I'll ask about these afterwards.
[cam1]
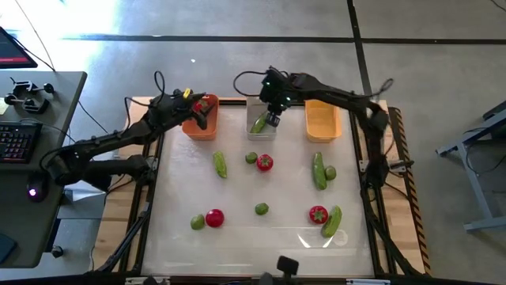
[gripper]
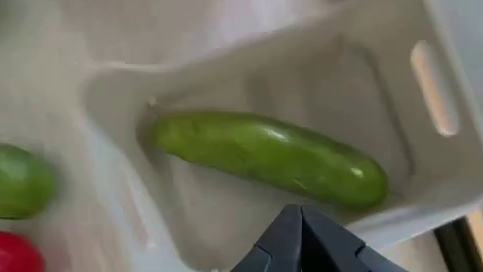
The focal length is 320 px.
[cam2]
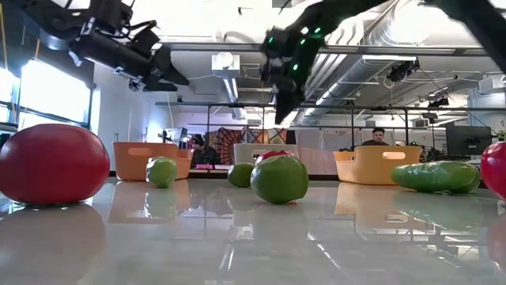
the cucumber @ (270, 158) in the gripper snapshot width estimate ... 0.041 m
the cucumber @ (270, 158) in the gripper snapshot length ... 0.156 m
